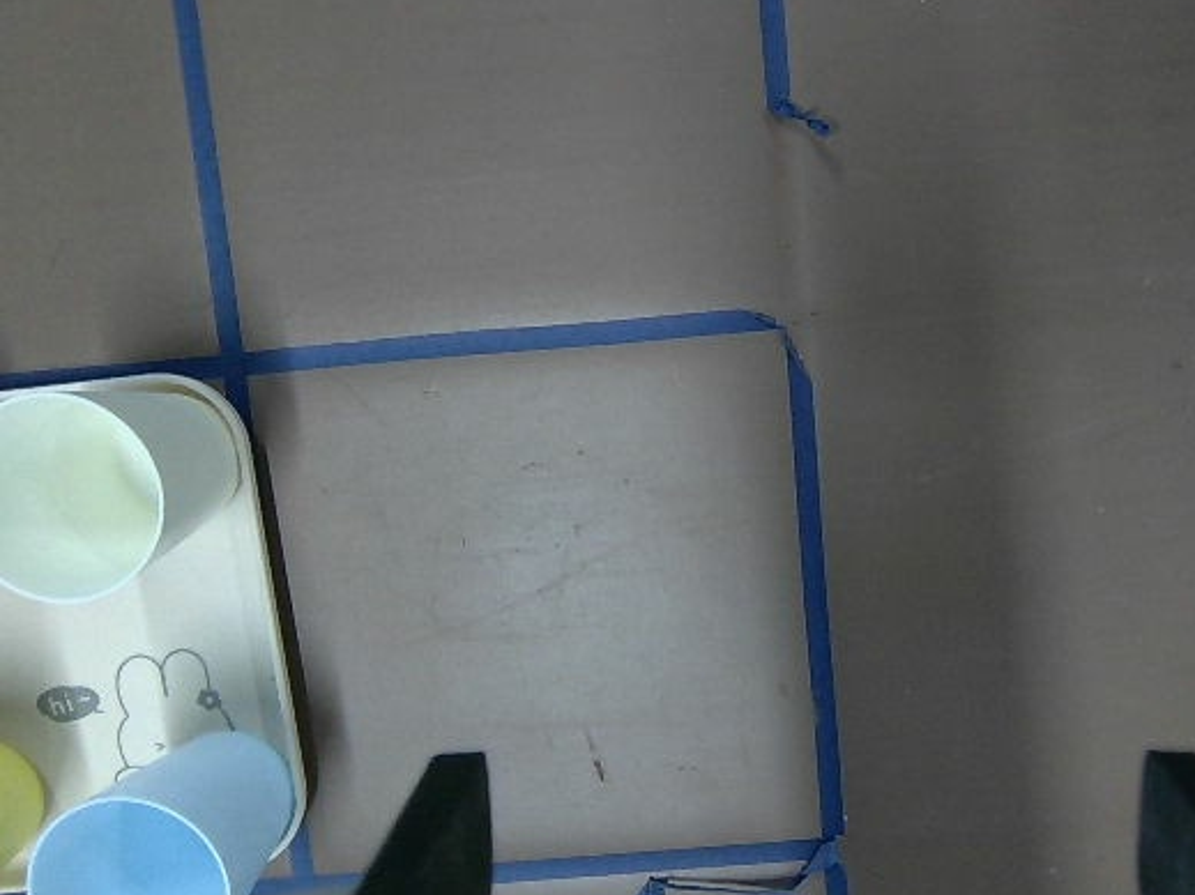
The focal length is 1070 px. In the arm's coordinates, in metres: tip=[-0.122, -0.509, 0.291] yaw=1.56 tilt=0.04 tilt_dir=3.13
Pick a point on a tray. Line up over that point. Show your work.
Tray: pixel (125, 675)
Going straight down, the gripper lands at: (777, 474)
Offset right in the picture ≈ -0.291 m
Offset up in the picture ≈ -0.085 m
Picture right, in the arm's axes = (cos(yaw), sin(yaw)) = (cos(1.56), sin(1.56)) = (0.011, 1.000)
Picture up, in the arm's axes = (-sin(yaw), cos(yaw)) = (-1.000, 0.011)
Move = offset right × picture right + offset up × picture up = -0.291 × (0.011, 1.000) + (-0.085) × (-1.000, 0.011) = (0.082, -0.292) m
New position = tip + move = (-0.122, -0.509) + (0.082, -0.292) = (-0.040, -0.801) m
Length of the move = √(0.082² + (-0.292)²) = 0.303 m
Lined up before moving (within 0.02 m)? 0.303 ≥ 0.02, so no
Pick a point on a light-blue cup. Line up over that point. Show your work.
Light-blue cup: pixel (162, 857)
Going straight down, the gripper lands at: (777, 474)
Offset right in the picture ≈ -0.265 m
Offset up in the picture ≈ -0.157 m
Picture right, in the arm's axes = (cos(yaw), sin(yaw)) = (cos(1.56), sin(1.56)) = (0.011, 1.000)
Picture up, in the arm's axes = (-sin(yaw), cos(yaw)) = (-1.000, 0.011)
Move = offset right × picture right + offset up × picture up = -0.265 × (0.011, 1.000) + (-0.157) × (-1.000, 0.011) = (0.154, -0.267) m
New position = tip + move = (-0.122, -0.509) + (0.154, -0.267) = (0.032, -0.776) m
Length of the move = √(0.154² + (-0.267)²) = 0.308 m
Lined up before moving (within 0.02 m)? 0.308 ≥ 0.02, so no
